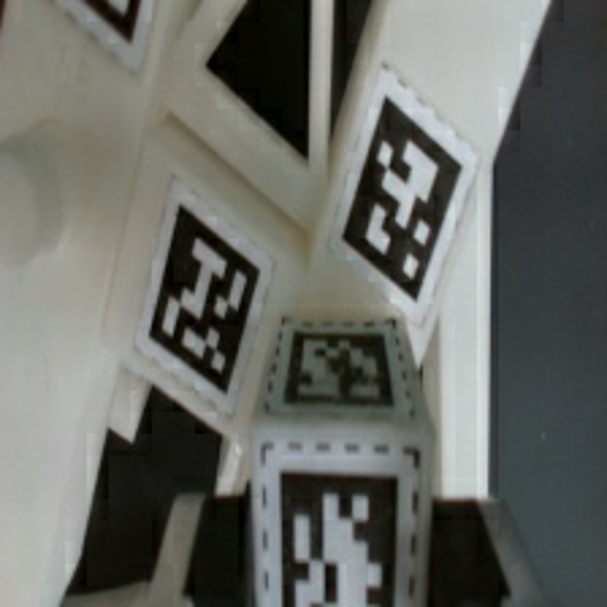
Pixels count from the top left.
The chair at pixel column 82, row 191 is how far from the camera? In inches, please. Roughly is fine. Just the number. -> 4
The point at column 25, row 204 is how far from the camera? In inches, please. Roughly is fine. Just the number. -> 3
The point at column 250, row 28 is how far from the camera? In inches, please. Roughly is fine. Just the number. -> 7
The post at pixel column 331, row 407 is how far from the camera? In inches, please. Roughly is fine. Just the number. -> 3
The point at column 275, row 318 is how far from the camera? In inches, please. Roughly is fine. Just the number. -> 4
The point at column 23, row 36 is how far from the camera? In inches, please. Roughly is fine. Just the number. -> 4
